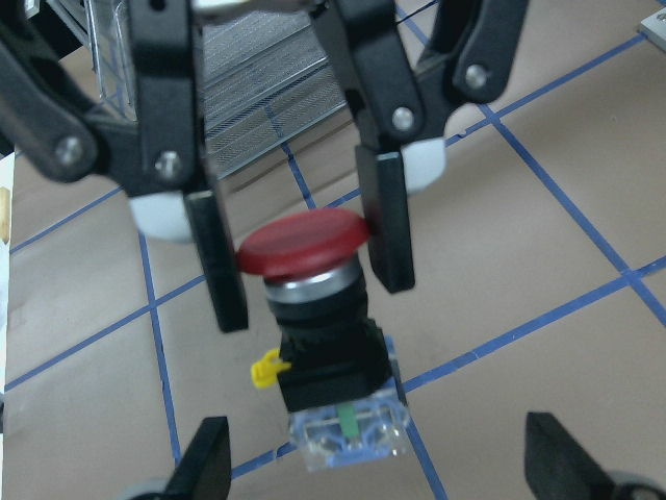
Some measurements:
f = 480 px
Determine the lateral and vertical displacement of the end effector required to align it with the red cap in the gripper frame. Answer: 23 millimetres left and 61 millimetres up, then it's aligned.
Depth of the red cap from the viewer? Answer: It's about 146 millimetres away.
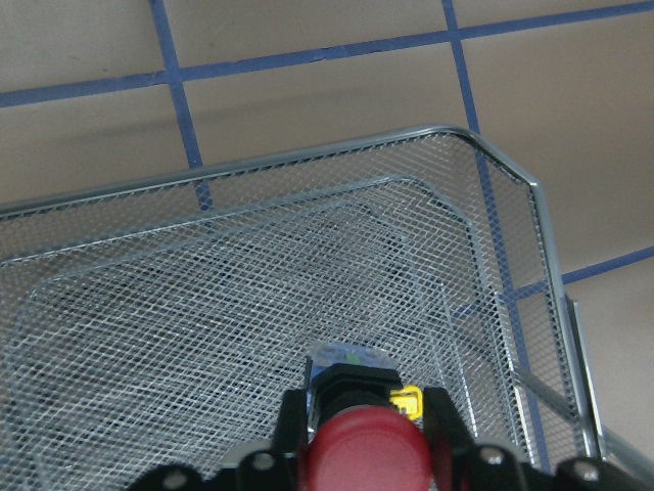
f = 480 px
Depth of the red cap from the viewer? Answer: It's about 127 millimetres away.
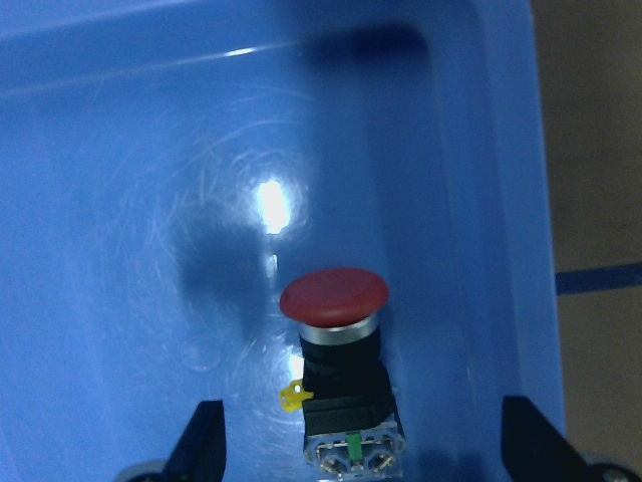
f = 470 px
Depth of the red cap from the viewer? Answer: It's about 163 millimetres away.
